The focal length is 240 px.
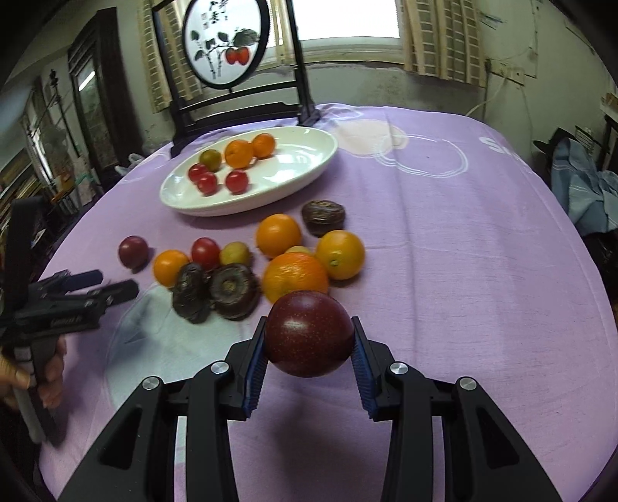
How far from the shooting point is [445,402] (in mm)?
61

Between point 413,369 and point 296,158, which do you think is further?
point 296,158

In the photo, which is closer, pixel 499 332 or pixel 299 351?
pixel 299 351

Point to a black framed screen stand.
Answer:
(228,51)

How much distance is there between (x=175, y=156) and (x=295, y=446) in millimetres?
643

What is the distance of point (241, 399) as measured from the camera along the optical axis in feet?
0.21

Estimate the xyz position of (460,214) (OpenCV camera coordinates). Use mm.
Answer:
(157, -51, 209)

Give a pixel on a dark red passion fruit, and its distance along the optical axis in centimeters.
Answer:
[309, 333], 9.3 centimeters

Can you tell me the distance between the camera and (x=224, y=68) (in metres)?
0.37

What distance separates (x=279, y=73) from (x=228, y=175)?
96.8 cm

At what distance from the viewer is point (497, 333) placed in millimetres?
127

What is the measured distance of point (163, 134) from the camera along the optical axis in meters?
1.19

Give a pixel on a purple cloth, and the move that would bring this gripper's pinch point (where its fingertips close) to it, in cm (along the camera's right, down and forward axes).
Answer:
[462,251], offset (13.3, -4.6, 5.0)

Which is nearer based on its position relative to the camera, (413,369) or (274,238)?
(413,369)

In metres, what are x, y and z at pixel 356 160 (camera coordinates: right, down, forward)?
(0.065, -0.144, 0.309)

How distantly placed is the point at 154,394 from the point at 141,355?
0.456 ft

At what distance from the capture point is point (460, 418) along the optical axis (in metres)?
0.05

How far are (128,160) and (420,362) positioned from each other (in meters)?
1.77

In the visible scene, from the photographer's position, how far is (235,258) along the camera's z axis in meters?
0.19

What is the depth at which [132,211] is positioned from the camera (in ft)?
1.07
